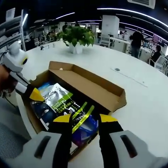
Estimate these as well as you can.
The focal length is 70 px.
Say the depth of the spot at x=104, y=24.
About 395 centimeters

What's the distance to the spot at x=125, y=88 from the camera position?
About 34 centimeters

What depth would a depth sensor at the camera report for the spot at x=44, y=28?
About 424 centimeters

